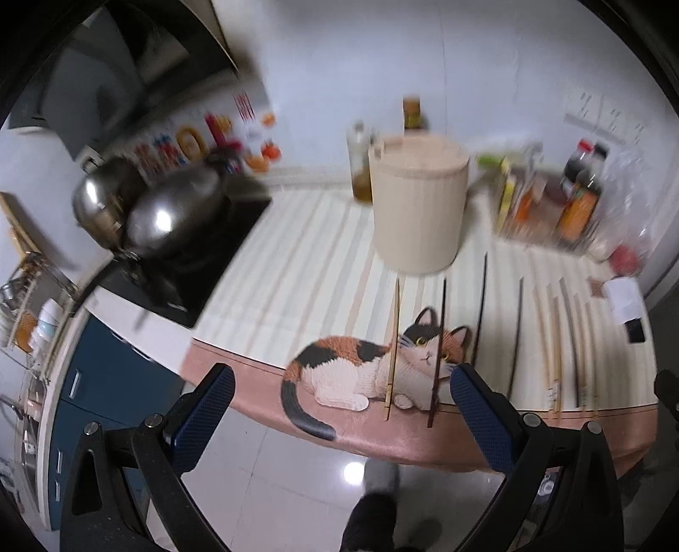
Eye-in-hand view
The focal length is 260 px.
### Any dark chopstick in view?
Yes

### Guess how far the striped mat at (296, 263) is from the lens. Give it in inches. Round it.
20 inches

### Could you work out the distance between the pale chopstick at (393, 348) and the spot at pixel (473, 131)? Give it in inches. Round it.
18 inches

